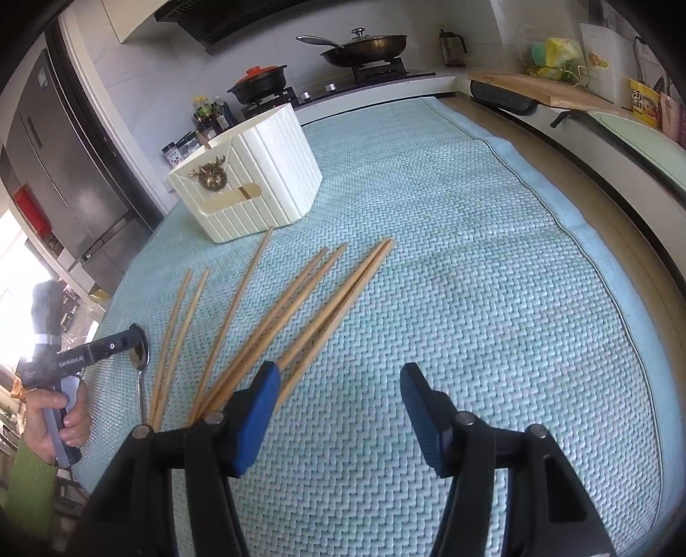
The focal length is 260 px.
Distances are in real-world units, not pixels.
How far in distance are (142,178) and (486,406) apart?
1.064 m

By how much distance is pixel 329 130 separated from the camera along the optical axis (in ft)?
1.750

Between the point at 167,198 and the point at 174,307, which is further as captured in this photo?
the point at 167,198

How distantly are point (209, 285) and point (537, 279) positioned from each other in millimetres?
330

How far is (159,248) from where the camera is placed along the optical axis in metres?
0.448

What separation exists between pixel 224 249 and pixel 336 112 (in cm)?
54.6

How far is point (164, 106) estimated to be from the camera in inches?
28.25

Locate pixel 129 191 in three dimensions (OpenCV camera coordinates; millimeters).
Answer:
(-790, -395, 697)

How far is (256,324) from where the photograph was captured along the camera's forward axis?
0.218 metres

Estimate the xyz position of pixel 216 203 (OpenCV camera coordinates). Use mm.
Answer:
(-149, -113, 283)

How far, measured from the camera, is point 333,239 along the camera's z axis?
252 mm

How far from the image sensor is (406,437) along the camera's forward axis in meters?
0.127

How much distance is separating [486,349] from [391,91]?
0.715 metres

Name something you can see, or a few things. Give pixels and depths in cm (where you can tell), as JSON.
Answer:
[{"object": "chopsticks", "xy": [302, 297], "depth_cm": 21.4}, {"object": "box", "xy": [266, 188], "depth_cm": 26.1}, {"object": "wok", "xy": [365, 46]}, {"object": "red lid", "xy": [255, 71]}, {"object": "fridge", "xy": [64, 171]}, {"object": "wooden board", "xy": [535, 89]}]

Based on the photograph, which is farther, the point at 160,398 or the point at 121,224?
the point at 121,224

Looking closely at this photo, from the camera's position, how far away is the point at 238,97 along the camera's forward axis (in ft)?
2.499

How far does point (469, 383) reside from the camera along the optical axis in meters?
0.133

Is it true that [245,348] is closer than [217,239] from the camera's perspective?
Yes
